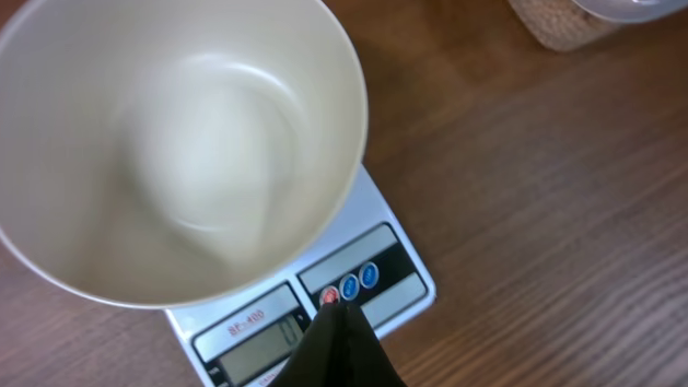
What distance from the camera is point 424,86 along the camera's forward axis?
27.3 centimetres

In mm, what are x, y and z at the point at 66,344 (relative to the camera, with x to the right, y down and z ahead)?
(-179, 98, 226)

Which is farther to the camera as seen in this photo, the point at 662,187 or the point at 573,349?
the point at 662,187

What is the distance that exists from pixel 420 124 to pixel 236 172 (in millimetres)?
138

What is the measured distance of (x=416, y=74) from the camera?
10.82 inches

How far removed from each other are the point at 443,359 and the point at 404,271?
66 mm

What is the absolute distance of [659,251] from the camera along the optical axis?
0.254 metres

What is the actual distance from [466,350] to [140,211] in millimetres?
222

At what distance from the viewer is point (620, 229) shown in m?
0.256

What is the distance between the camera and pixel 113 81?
0.640ft

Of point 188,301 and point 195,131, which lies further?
point 195,131

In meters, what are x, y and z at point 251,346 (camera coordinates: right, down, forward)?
(-0.056, 0.092, 0.213)

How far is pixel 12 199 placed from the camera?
14.9 cm

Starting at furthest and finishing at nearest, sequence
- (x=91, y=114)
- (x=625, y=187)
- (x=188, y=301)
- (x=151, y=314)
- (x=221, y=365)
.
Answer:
(x=625, y=187) → (x=151, y=314) → (x=221, y=365) → (x=91, y=114) → (x=188, y=301)

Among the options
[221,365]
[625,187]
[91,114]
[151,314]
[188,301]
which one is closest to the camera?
[188,301]

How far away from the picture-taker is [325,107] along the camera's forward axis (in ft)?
0.624

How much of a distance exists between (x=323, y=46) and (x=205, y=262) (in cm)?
12.9

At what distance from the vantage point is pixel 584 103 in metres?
0.275

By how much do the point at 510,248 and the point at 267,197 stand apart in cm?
17.2

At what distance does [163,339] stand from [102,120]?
0.141 metres

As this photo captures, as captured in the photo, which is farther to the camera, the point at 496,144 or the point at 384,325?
the point at 496,144

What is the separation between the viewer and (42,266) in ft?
0.456

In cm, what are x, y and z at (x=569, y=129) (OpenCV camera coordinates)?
(17.3, -4.9, 27.0)
